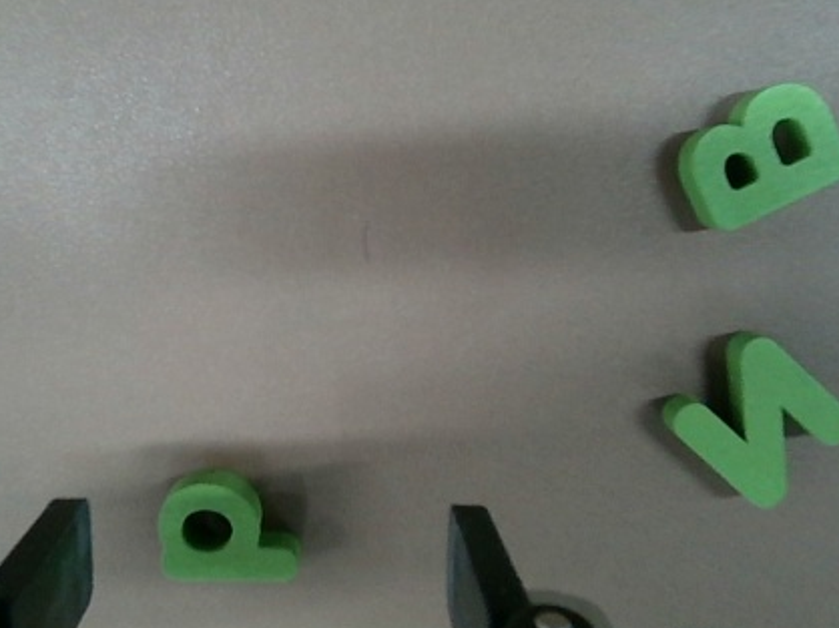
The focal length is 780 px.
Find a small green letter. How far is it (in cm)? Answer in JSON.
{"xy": [777, 151], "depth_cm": 17.4}
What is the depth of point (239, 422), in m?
0.18
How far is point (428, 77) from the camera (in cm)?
17.4
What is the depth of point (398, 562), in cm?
18.9
